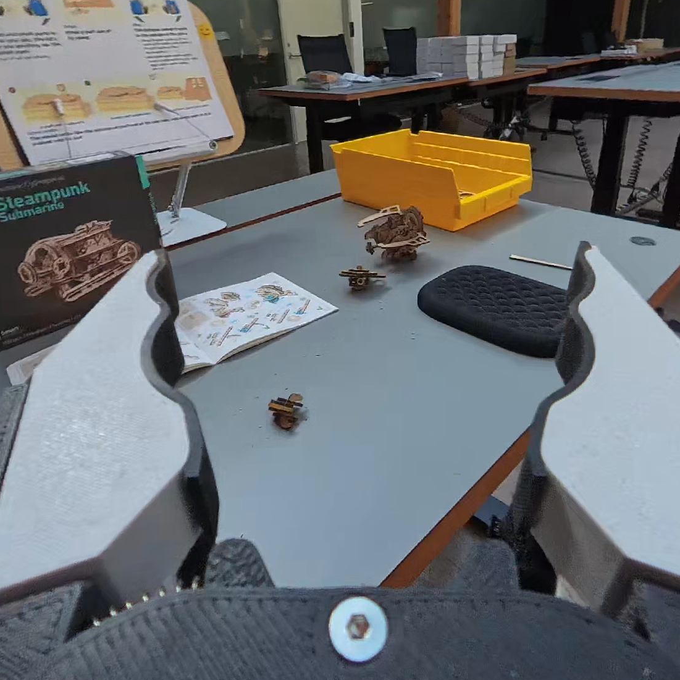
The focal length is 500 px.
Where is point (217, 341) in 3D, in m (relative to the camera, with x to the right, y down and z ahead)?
(-0.121, -0.002, 0.523)

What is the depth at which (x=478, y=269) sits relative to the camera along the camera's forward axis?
597 mm

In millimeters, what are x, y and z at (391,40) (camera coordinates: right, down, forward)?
(465, -2595, 3990)

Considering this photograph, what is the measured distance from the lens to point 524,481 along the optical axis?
7.6 centimetres

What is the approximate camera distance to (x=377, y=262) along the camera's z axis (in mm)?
678

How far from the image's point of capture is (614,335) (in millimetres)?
91

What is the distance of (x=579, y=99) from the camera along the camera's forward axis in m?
1.726

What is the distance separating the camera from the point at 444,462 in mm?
375

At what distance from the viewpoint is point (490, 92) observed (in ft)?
11.204

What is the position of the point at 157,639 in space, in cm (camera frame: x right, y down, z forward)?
(-1.8, 2.9, 5.5)

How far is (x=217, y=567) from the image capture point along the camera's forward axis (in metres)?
0.064

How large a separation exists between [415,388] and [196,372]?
208 millimetres

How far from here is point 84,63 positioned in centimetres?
64.4
